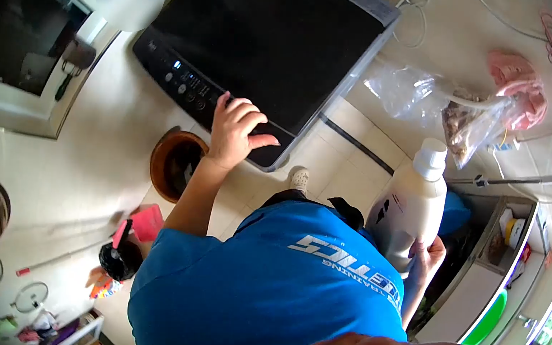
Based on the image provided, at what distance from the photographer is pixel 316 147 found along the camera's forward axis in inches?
51.58

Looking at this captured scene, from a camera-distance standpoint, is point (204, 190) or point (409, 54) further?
point (409, 54)

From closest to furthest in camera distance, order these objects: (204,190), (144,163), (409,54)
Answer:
(204,190), (409,54), (144,163)

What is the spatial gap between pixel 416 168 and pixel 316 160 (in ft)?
3.297

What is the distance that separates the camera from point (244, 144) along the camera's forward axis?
358 millimetres

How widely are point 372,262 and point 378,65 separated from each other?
707 mm

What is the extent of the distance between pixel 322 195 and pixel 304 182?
0.140m

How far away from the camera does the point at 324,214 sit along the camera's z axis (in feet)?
1.022

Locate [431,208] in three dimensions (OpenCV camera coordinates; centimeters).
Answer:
(25.6, 6.3, 29.6)

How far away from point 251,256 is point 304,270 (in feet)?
0.187

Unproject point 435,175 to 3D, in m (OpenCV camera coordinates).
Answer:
(0.263, 0.007, 0.295)

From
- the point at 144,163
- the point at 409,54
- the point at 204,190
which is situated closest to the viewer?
the point at 204,190

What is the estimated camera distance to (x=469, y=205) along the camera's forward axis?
3.351ft

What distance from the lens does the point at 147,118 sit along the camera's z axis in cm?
94.5

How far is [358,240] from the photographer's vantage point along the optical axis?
30.3 cm

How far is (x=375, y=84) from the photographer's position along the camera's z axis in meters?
0.685

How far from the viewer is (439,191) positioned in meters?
0.299

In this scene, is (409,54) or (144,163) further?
(144,163)

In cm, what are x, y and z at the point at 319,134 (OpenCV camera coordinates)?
(26.3, -22.8, 131.3)

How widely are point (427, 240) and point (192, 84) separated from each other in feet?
1.868

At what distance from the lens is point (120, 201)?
44.64 inches

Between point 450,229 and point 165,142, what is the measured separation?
73.22 inches
